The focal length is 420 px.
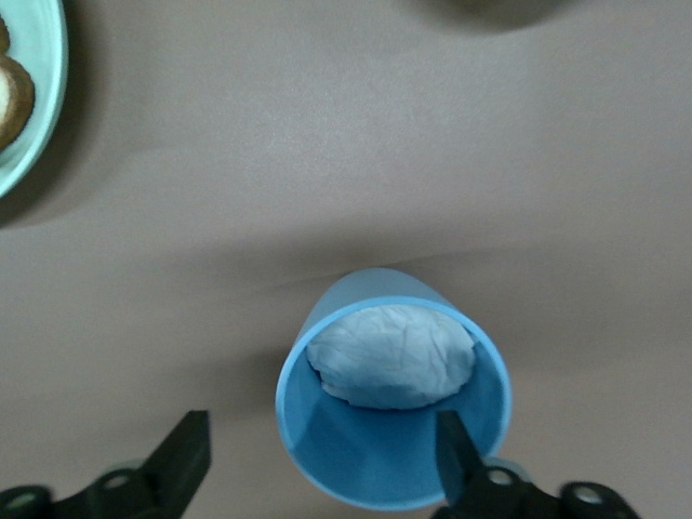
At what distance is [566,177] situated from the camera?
23.1cm

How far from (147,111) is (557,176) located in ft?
0.734

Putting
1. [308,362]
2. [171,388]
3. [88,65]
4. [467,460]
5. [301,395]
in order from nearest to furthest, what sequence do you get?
[467,460], [301,395], [308,362], [88,65], [171,388]

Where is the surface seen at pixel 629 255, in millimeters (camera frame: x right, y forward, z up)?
(162, 240, 5)

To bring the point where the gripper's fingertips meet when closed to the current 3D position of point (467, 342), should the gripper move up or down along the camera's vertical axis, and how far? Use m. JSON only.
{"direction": "up", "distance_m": 0.028}

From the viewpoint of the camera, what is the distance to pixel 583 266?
0.240 m

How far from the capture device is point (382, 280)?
0.182m

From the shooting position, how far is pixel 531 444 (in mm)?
260

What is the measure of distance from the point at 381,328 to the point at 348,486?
2.47 inches

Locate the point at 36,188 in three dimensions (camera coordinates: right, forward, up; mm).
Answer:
(-169, 224, 41)

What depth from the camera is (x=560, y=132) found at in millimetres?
226

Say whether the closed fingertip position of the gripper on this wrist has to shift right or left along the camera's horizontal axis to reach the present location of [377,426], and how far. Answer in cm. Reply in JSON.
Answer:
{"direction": "right", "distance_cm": 2.3}

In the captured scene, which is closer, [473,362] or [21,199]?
[473,362]

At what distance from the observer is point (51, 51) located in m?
0.201

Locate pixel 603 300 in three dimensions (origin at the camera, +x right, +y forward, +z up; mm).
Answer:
(149, 244, -21)

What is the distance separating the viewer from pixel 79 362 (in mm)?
243

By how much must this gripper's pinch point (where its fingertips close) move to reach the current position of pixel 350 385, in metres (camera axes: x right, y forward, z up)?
(0.011, 0.027, 0.007)

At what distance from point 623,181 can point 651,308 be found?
0.078 meters

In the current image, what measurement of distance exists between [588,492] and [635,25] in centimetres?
23.4

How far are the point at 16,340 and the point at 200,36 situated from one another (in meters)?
0.200

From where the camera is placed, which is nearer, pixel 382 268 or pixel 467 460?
pixel 467 460

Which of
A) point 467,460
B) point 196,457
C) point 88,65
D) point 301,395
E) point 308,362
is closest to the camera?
point 467,460

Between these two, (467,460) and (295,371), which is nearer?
(467,460)

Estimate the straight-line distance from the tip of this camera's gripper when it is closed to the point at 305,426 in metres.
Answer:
0.008

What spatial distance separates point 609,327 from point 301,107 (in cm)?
21.8

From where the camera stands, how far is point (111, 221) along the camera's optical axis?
0.229m

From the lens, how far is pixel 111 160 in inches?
8.76
